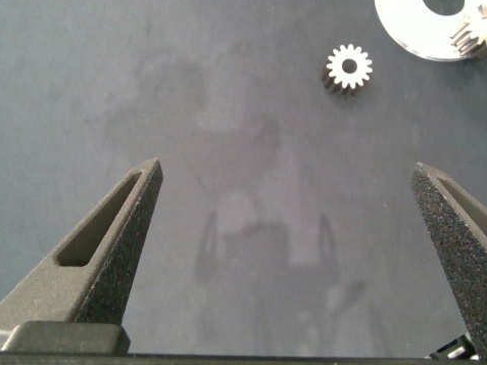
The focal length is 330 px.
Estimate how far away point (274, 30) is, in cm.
33.1
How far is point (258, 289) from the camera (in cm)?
30.6
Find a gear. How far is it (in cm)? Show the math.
Position in the image: (346, 70)
Opposite edges: (339, 93), (355, 48)
Apparent span = sqrt((355 - 339)^2 + (93 - 48)^2) = 48 px
Real span: about 4.3 cm
Distance from the camera = focal length * real span / apparent span = 330 * 4.3 / 48 = 29.6 cm
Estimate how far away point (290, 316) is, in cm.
30.5
